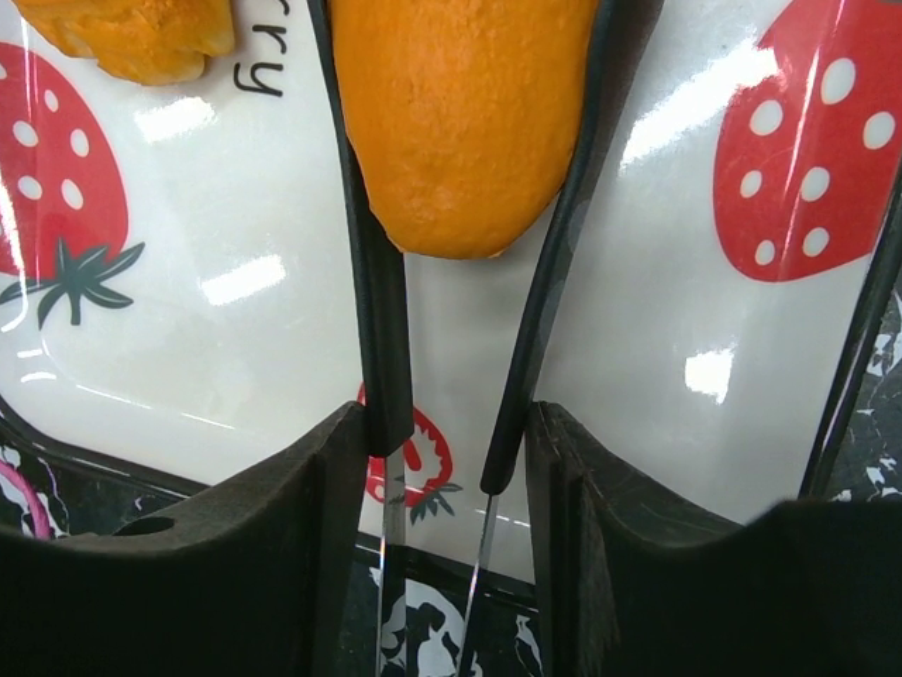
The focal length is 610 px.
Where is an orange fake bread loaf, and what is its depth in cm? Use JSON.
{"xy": [150, 38], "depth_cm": 14.9}
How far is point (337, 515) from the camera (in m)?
0.12
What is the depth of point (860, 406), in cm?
14.8
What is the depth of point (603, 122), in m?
0.13
